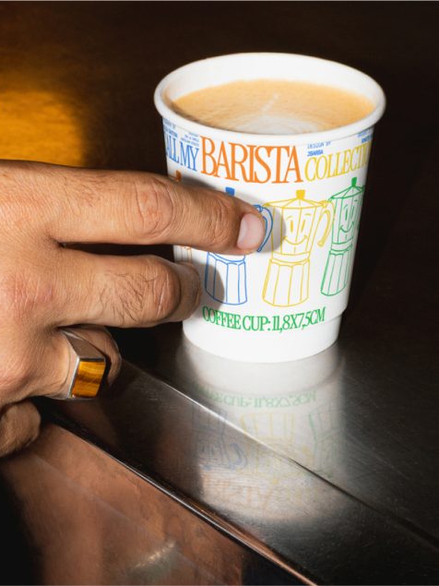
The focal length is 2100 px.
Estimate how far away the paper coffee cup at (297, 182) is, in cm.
72.2
